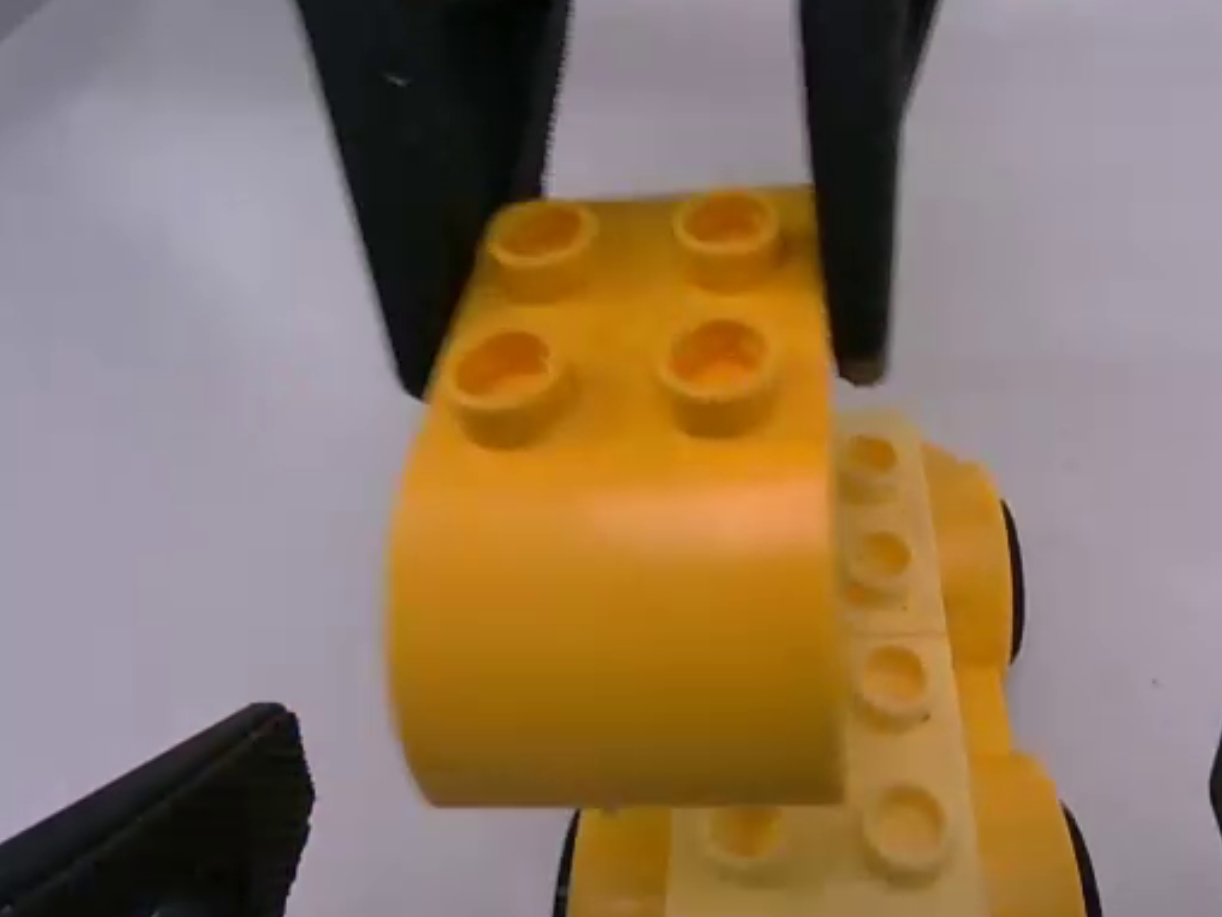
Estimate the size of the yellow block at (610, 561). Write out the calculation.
Actual size: about 5.3 cm
Endpoints: (597, 205), (620, 804)
Size in the image = sqrt((620 - 597)^2 + (804 - 205)^2) = 599 px
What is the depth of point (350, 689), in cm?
15.6
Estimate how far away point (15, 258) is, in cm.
24.0
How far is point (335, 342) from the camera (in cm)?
21.5
